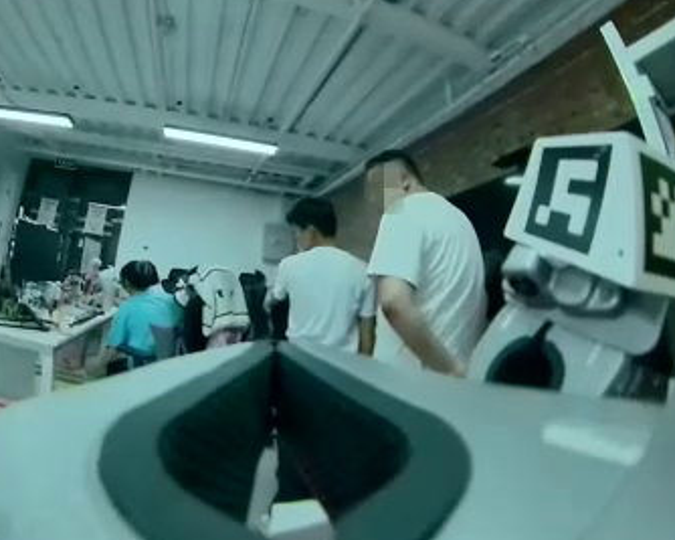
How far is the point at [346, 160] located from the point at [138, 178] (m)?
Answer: around 2.83 m
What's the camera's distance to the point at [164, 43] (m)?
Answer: around 1.67 m
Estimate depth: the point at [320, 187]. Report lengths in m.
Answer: around 4.29 m
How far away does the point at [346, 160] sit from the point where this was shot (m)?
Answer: around 3.71 m
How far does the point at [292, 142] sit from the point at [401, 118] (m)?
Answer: around 1.27 m
